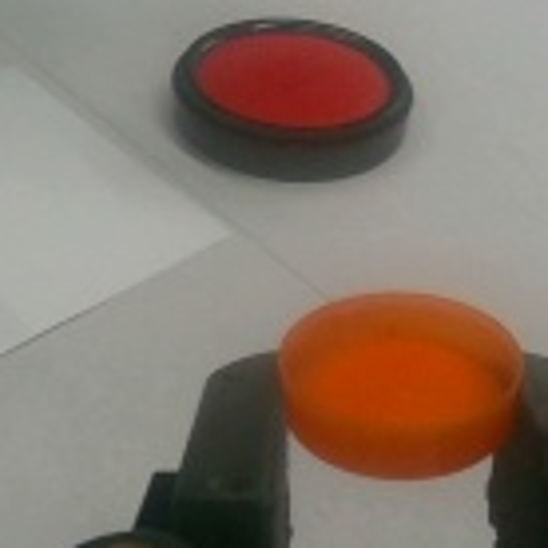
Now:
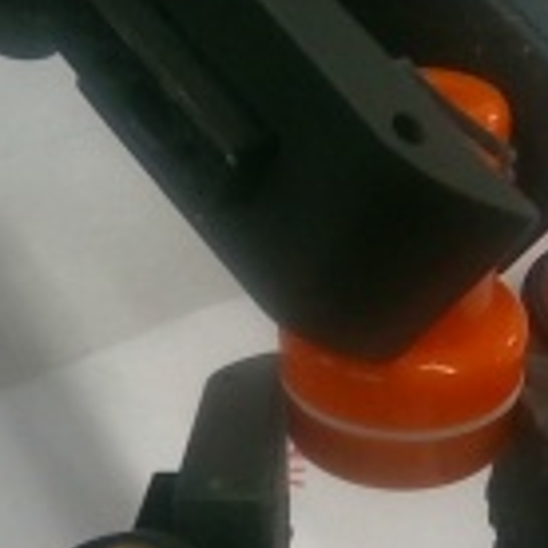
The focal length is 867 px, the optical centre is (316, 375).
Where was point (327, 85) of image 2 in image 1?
moved
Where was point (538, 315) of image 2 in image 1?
[183, 82]
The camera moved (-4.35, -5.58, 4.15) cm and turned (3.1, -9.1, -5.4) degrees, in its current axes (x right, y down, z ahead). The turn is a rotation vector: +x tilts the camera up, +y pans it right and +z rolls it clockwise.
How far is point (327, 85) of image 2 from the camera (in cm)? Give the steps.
In image 1: it moved, so can't triangulate
Depth by eye ≈ 6.3 cm
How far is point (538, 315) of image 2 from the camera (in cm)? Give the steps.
In image 1: (183, 82)
Lens distortion: small
Without the rotation = (183, 82) rotated by (-3.1, 9.1, 5.4) degrees = (348, 131)
Parallax in x = 348 - 538 = -190 px
Pixels from centre = 348 - 316 = 32 px
Depth = (focal length * move right - pixels from centre * move ahead) / parallax = (867 * (-4.35) - 32 * 4.15) / (-190) = (-3771.45 - 132.8) / (-190) = -3904.25 / (-190) = 20.5 cm
